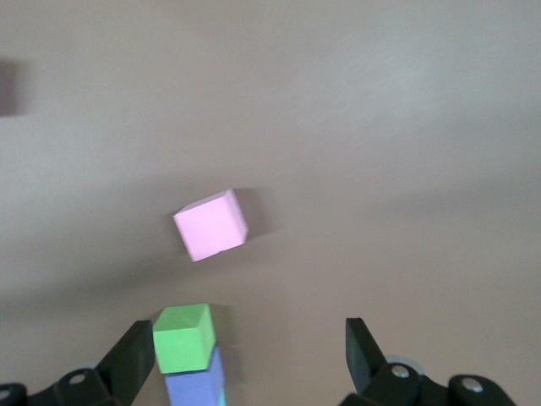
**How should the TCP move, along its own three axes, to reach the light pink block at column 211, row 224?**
5.6 centimeters left, 1.3 centimeters up, 21.1 centimeters forward

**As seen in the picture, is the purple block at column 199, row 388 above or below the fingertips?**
below

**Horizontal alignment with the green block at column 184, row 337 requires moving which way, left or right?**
left

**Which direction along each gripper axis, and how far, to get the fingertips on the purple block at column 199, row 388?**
8.0 centimeters left, 20.5 centimeters down, 23.1 centimeters forward

